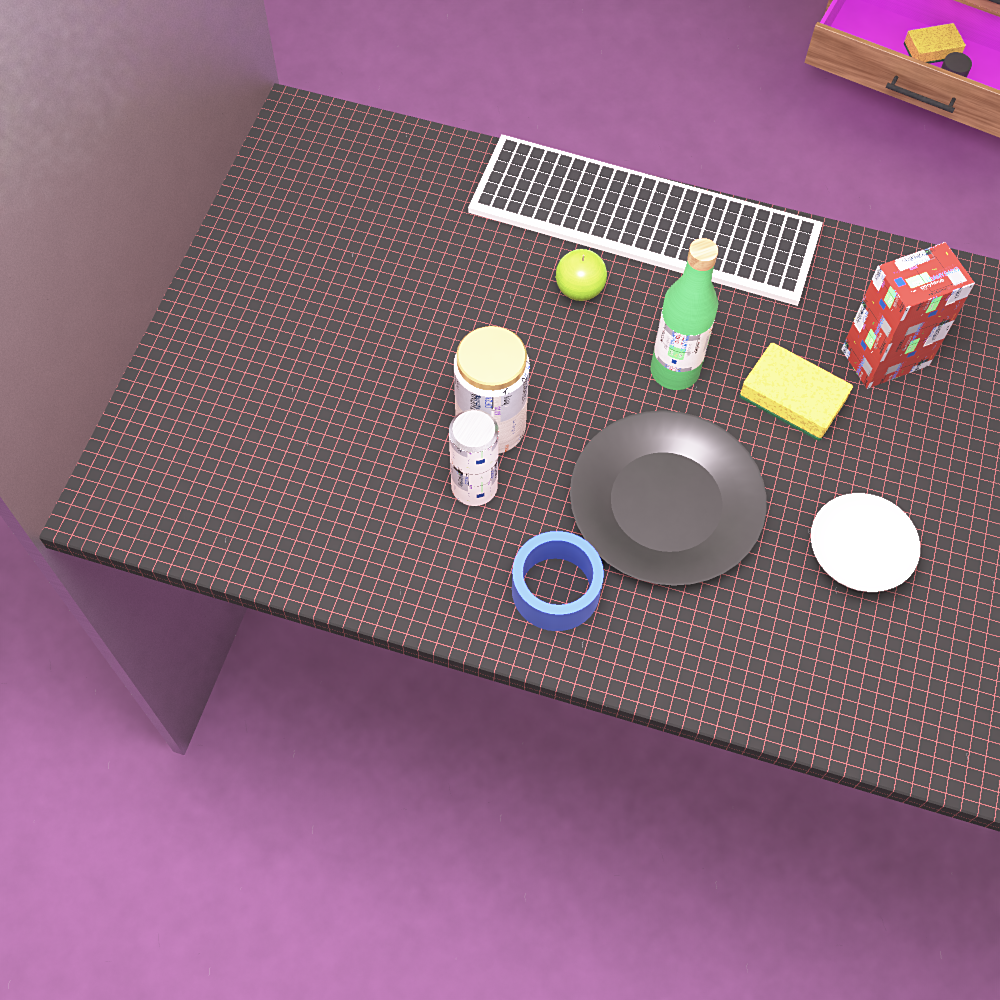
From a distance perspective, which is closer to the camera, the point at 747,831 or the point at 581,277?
the point at 581,277

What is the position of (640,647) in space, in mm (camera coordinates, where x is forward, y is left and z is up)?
(1430, -152, -160)

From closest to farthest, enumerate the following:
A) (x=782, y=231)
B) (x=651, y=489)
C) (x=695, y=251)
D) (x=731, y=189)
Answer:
1. (x=695, y=251)
2. (x=651, y=489)
3. (x=782, y=231)
4. (x=731, y=189)

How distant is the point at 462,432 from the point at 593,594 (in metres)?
0.222

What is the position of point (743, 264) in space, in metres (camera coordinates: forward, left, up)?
(1.647, -0.304, 0.294)

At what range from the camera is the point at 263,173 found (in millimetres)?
1724

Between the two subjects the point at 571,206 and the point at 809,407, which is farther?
the point at 571,206

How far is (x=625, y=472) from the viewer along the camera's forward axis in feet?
4.999

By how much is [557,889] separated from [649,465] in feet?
2.956

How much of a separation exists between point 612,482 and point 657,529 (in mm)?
77

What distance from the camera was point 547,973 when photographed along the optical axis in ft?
6.785

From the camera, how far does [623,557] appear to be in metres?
1.463

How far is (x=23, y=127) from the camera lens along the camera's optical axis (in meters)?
1.225

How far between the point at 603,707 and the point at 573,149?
1.729m

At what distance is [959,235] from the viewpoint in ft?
8.993

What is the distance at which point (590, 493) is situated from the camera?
1.501m

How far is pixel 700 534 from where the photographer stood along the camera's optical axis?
1.489 meters
